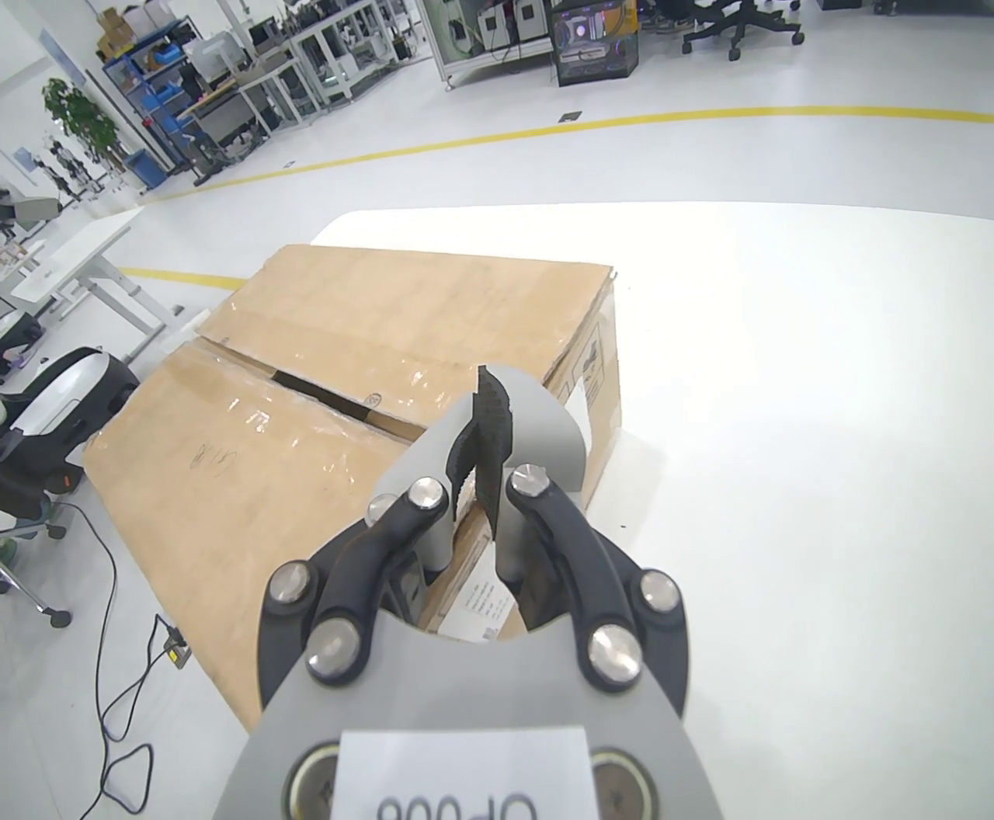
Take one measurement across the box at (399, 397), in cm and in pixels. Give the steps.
Real span ≈ 27.4 cm
Endpoints: (144, 572), (594, 265)
Apparent span = sqrt((594 - 144)^2 + (572 - 265)^2) = 545 px
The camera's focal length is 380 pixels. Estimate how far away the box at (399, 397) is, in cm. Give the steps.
Depth = focal length * real span / apparent span = 380 * 27.4 / 545 = 19.1 cm
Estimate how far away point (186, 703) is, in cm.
86.9
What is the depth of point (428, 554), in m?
0.084
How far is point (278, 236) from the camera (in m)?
2.422
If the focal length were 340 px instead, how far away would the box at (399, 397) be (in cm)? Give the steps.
Depth = focal length * real span / apparent span = 340 * 27.4 / 545 = 17.1 cm
